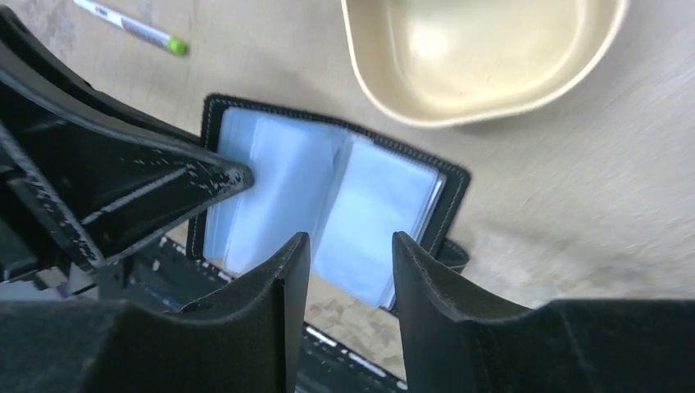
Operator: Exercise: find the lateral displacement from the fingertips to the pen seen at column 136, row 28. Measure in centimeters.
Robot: Best guess: 15.9 centimeters left.
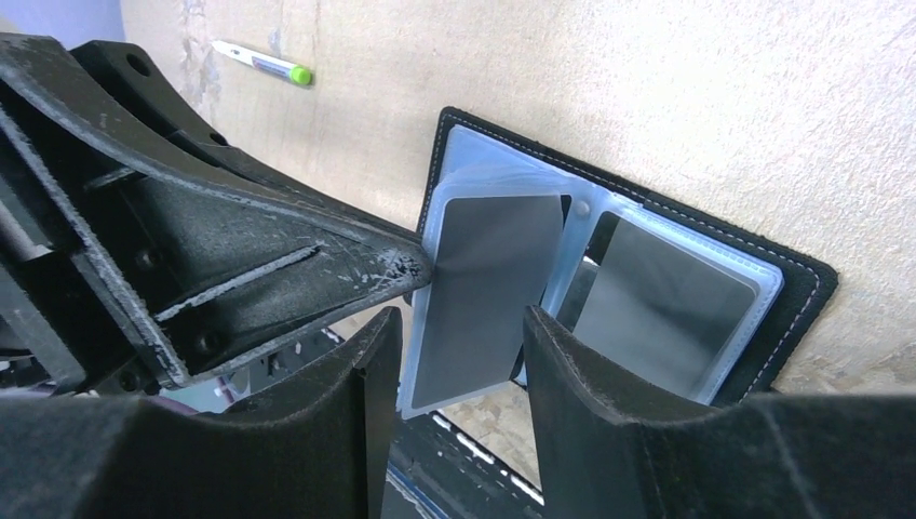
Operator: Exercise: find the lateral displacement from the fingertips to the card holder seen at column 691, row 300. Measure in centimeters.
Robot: Best guess: 7.4 centimeters right.
